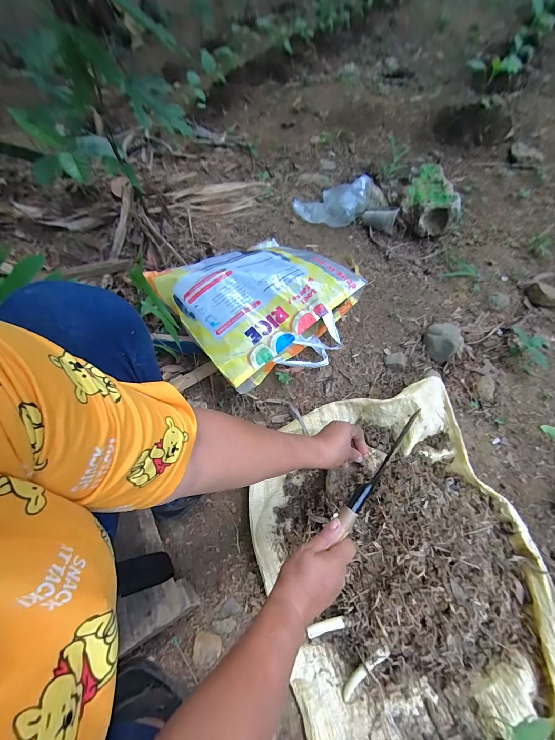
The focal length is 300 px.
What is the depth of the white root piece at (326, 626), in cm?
43.3
